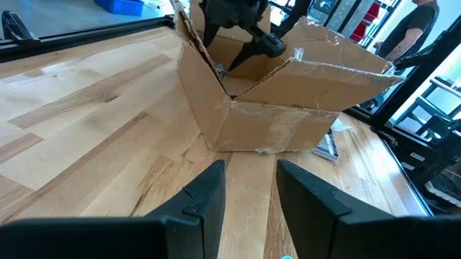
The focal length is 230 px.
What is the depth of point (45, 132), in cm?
25.9
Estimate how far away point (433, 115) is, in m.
1.969
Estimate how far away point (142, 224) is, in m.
0.035
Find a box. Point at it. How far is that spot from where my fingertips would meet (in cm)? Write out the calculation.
Where the fingertips would meet: at (254, 172), depth ≈ 11.0 cm
Box: at (268, 110), depth ≈ 31.0 cm
Ahead = object depth - fingertip depth = 31.0 - 11.0 = 20.0 cm
Right of the fingertips ≈ 3.7 cm
Down from the fingertips ≈ -4.8 cm
Straight-line distance = √(ahead² + right² + down²) = √(20.0² + 3.7² + (-4.8)²) = 20.9 cm
